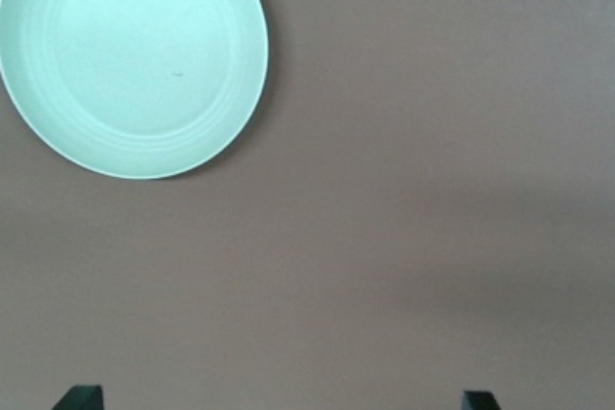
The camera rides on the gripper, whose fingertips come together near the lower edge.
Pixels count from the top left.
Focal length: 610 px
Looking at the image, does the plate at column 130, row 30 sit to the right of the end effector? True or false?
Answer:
False
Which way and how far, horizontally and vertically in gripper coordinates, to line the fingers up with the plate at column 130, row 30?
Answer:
Left: 6.1 inches; up: 5.8 inches
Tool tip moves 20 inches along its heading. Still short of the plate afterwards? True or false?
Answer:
False
